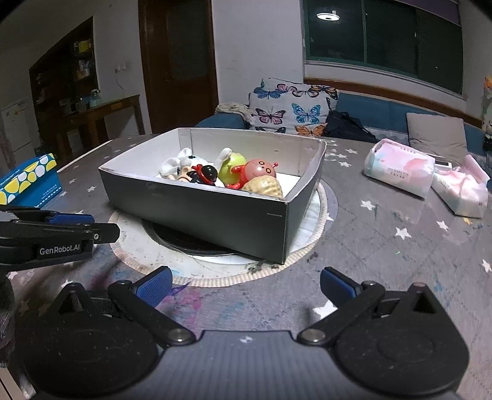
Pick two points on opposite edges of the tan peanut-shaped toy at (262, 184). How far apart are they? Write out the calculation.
True span ≈ 3.5 cm
Opposite edges: (248, 181), (281, 188)
Span in pixels = √((281 − 248)² + (188 − 181)²) = 34 px
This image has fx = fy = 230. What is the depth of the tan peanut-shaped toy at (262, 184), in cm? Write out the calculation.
Depth = focal length × true span / span in pixels = 230 × 3.5 / 34 = 23.7 cm
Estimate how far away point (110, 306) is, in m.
0.072
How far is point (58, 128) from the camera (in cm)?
172.4
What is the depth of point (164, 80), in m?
2.162
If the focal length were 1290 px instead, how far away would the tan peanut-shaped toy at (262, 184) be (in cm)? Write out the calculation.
Depth = focal length × true span / span in pixels = 1290 × 3.5 / 34 = 132.8 cm
